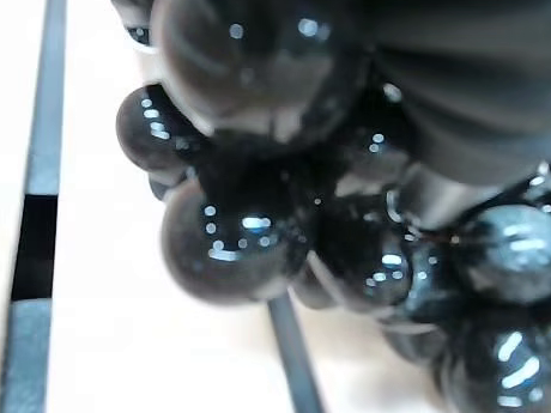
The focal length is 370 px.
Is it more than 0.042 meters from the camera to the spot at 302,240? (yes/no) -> Yes
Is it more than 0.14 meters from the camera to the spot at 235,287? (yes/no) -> No
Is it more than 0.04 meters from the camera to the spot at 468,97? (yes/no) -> Yes
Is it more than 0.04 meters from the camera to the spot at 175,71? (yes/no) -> Yes
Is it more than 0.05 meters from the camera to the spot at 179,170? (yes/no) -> Yes
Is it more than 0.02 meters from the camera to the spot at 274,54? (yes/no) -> Yes
